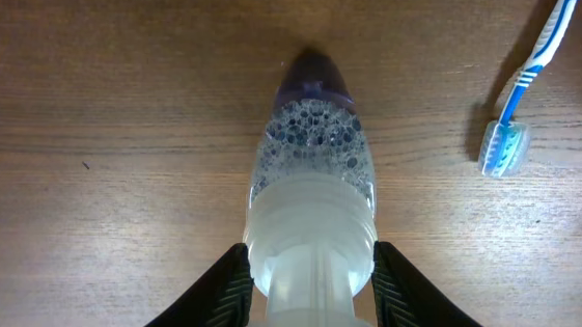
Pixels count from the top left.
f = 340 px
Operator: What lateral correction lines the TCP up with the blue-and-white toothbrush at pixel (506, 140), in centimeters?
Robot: right: 11.7
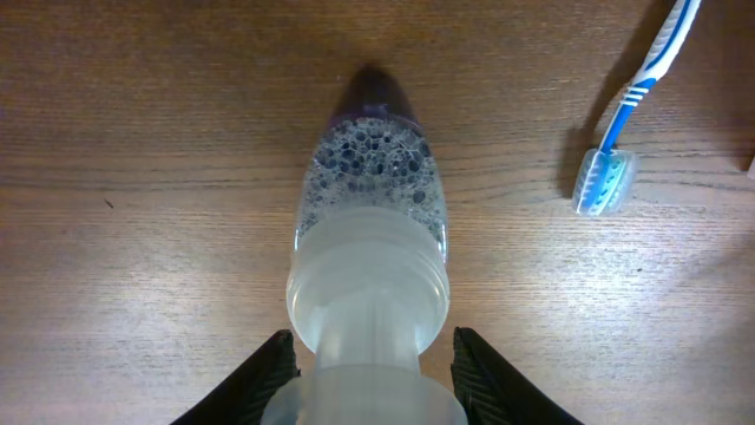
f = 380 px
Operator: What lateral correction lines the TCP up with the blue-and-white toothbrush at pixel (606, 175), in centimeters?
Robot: right: 11.7
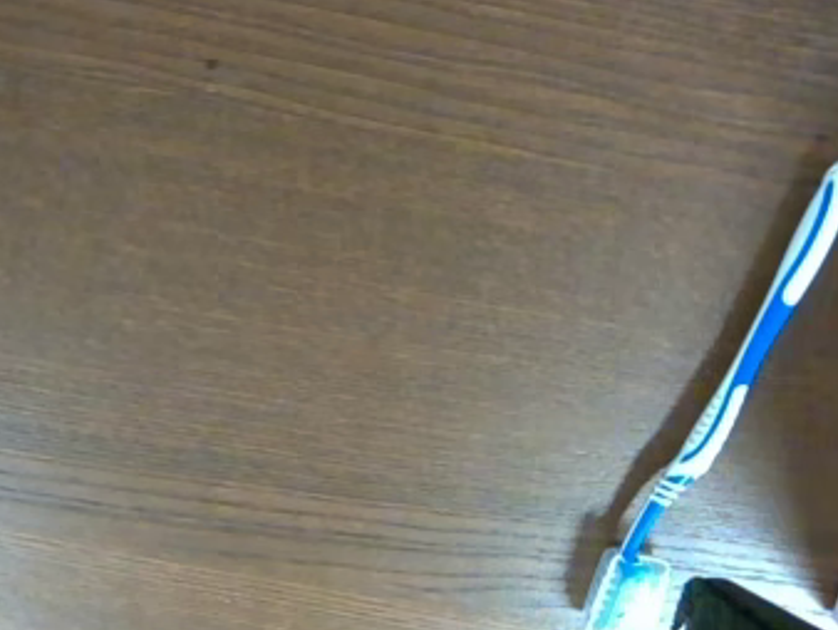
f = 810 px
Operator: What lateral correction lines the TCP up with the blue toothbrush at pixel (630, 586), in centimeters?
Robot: right: 12.4
